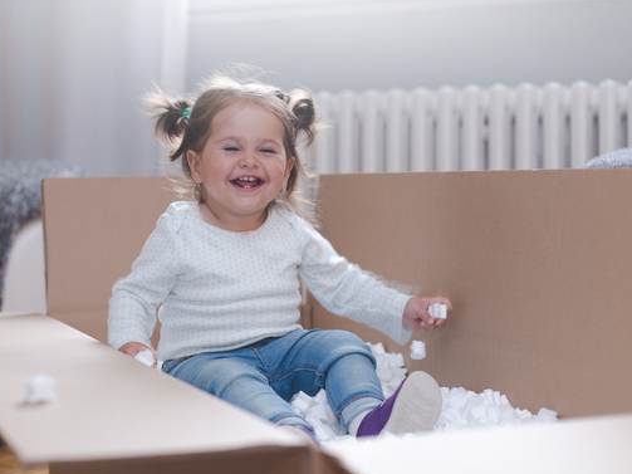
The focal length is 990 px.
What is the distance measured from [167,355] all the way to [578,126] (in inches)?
38.5

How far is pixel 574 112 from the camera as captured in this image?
1.81 metres

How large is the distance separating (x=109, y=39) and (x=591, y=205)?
143 centimetres

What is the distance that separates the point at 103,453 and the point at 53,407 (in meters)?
0.11

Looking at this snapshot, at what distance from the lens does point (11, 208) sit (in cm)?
153

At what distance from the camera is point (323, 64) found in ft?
6.77

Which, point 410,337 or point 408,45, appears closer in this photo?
point 410,337

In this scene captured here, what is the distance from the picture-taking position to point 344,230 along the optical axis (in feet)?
4.40

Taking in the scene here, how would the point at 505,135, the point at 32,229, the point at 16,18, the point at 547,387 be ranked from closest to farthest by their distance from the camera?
the point at 547,387, the point at 32,229, the point at 505,135, the point at 16,18

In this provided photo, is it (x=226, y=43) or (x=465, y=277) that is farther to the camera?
(x=226, y=43)

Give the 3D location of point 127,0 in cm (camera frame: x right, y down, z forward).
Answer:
(-40, -51, 211)

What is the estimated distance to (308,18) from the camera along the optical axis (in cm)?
207

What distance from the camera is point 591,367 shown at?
985 mm

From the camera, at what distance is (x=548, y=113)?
1.82 metres

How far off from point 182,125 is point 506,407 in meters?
0.52

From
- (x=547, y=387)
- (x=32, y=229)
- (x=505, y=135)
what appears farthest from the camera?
(x=505, y=135)

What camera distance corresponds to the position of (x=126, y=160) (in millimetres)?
2127

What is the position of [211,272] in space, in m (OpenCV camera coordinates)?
(-0.12, 0.04, 1.15)

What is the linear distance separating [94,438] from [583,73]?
1.58 metres

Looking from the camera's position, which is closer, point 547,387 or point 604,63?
point 547,387

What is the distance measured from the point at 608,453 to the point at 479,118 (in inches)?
54.5

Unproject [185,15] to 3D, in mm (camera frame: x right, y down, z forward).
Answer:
(-274, -464, 2074)

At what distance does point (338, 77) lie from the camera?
6.74 ft
